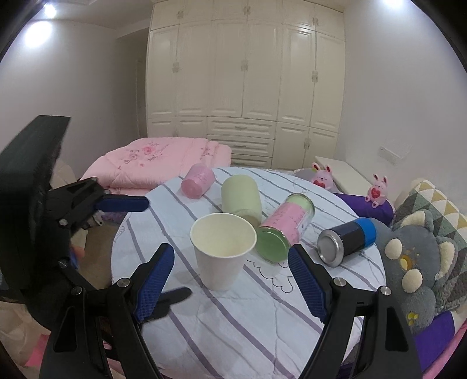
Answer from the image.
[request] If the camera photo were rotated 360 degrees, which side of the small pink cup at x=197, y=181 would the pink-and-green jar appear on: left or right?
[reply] right
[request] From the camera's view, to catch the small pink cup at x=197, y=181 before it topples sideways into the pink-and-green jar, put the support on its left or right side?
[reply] right
